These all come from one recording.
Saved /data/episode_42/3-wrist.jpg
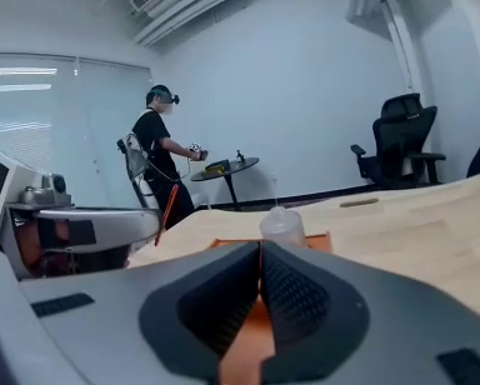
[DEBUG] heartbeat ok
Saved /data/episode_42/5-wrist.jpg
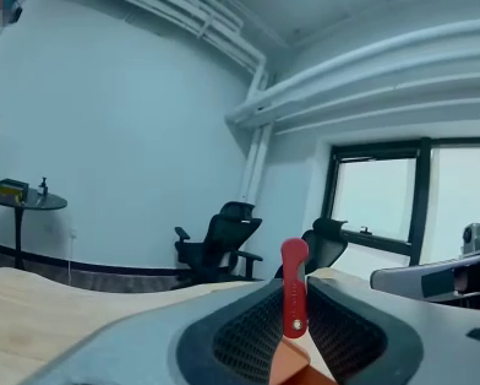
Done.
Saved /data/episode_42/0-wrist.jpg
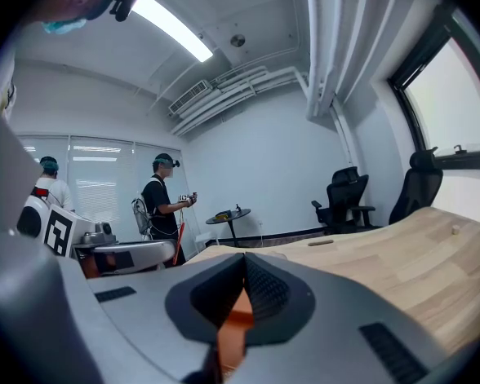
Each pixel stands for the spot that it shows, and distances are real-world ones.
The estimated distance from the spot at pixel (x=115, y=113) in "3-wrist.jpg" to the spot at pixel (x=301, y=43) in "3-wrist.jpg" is 233 centimeters.
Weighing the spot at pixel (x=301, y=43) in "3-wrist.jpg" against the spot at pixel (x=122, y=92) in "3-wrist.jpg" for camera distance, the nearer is the spot at pixel (x=301, y=43) in "3-wrist.jpg".
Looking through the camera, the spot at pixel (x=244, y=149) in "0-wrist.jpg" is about 226 centimeters away.
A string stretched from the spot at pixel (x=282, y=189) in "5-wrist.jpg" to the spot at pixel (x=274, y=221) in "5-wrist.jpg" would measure 35 centimeters.
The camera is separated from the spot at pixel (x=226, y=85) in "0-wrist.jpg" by 179 centimeters.
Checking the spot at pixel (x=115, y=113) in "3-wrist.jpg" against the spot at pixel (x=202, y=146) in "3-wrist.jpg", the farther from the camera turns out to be the spot at pixel (x=202, y=146) in "3-wrist.jpg".
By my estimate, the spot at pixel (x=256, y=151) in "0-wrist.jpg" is 218 centimeters from the camera.
